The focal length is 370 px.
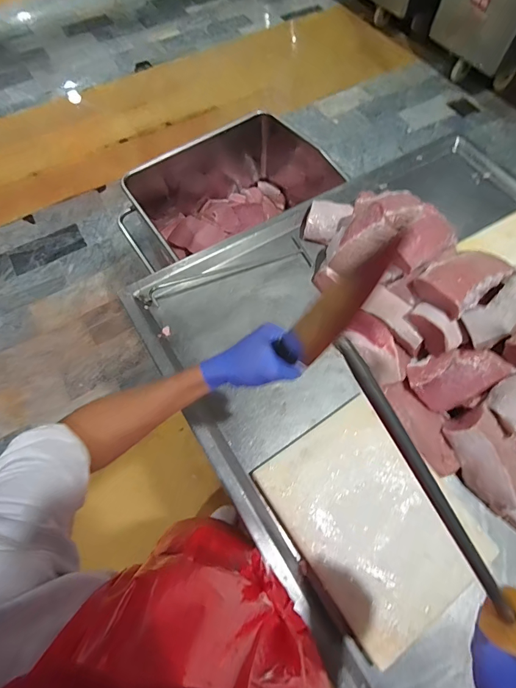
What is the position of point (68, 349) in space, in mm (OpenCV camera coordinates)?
(-870, 26, 1658)

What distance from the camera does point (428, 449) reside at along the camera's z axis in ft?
2.359

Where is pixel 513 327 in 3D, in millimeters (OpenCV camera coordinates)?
(473, -31, 687)

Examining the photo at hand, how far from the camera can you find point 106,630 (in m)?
0.236

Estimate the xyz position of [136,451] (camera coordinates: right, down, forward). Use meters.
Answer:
(-0.452, 0.399, 1.347)

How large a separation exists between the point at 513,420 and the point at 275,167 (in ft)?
4.433

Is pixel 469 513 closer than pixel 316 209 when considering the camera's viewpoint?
Yes

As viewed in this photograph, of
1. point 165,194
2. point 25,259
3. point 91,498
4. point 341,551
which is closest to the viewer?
point 341,551

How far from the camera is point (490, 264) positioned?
71.2 centimetres

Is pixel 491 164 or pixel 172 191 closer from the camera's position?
pixel 491 164

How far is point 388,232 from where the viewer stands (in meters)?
0.776

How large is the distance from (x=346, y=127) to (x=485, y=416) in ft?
7.051

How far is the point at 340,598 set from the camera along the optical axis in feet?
2.027

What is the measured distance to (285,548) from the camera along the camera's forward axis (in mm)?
658

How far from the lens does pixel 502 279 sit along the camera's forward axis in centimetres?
71.8

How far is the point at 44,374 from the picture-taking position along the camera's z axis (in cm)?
160.7

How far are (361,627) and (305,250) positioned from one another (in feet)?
2.552

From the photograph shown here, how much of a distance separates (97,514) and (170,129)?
2.131 m

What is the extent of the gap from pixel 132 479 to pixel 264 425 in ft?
2.582

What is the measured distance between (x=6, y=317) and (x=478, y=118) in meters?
2.830

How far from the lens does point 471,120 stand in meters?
2.209

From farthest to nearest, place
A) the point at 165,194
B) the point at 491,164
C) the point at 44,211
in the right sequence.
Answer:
the point at 44,211
the point at 165,194
the point at 491,164

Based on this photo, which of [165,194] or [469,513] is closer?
[469,513]
